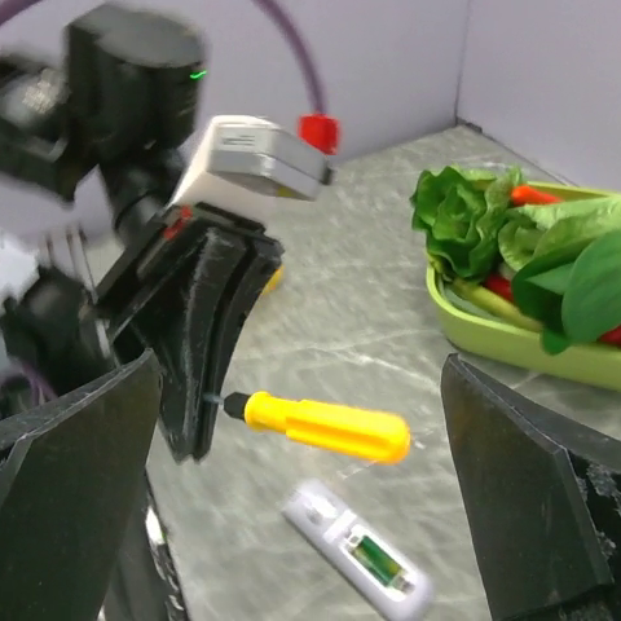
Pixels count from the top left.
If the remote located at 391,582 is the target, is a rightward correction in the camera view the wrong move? No.
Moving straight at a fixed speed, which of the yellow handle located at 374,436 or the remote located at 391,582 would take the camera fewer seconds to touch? The yellow handle.
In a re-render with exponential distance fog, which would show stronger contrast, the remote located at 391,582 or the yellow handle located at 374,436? The yellow handle.
